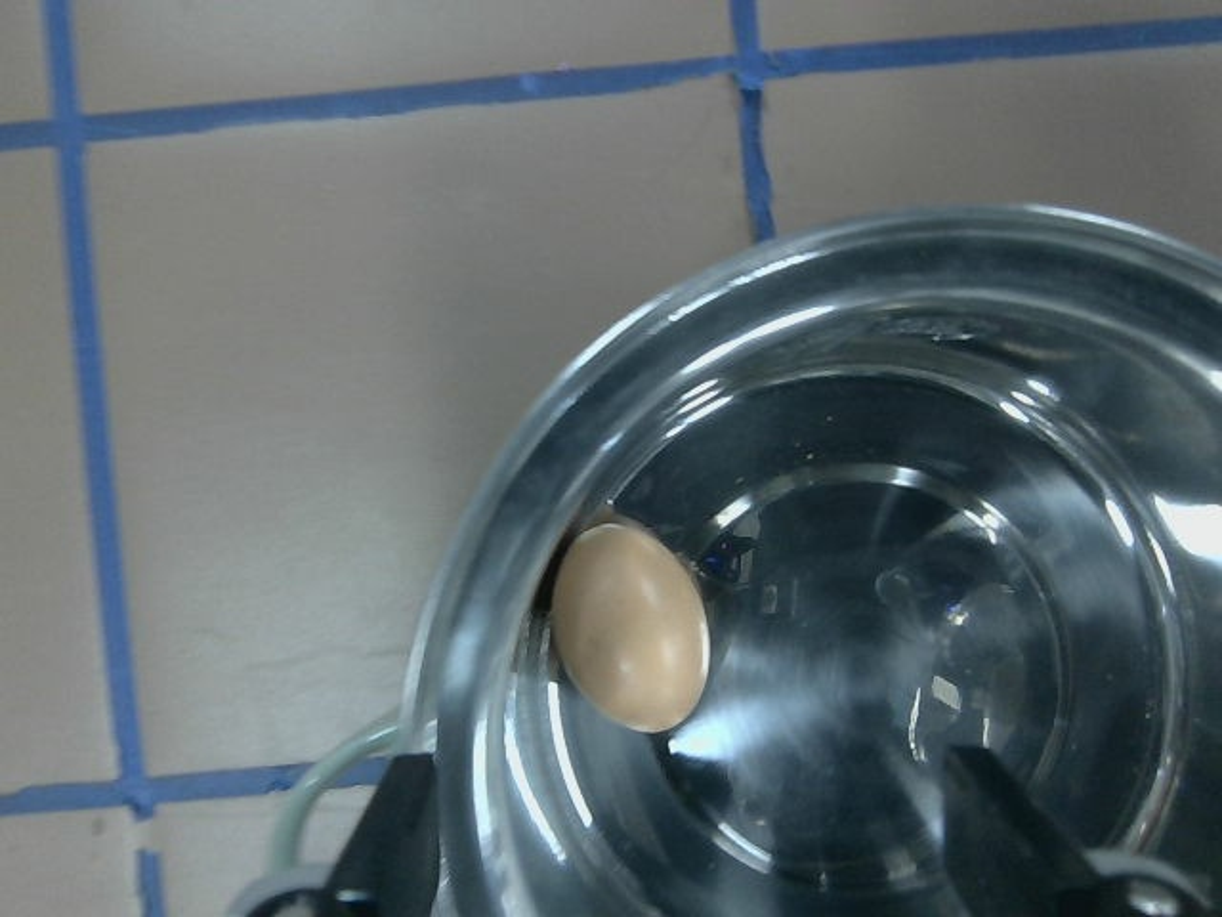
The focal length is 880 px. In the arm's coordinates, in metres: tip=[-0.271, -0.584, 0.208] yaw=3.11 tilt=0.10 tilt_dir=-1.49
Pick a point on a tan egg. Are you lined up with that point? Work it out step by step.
Tan egg: pixel (631, 625)
Spot straight below the gripper: (663, 659)
Offset right in the image ≈ -0.009 m
Offset up in the image ≈ 0.011 m
Image right, in the arm's axes = (cos(yaw), sin(yaw)) = (cos(3.11), sin(3.11)) = (-1.000, 0.032)
Image up, in the arm's axes = (-sin(yaw), cos(yaw)) = (-0.032, -1.000)
Move = offset right × image right + offset up × image up = -0.009 × (-1.000, 0.032) + 0.011 × (-0.032, -1.000) = (0.009, -0.011) m
Goal = tip + move = (-0.271, -0.584) + (0.009, -0.011) = (-0.262, -0.595) m
Distance to move = √(0.009² + (-0.011)²) = 0.014 m
Lined up (within 0.02 m)? 0.014 < 0.02, so yes
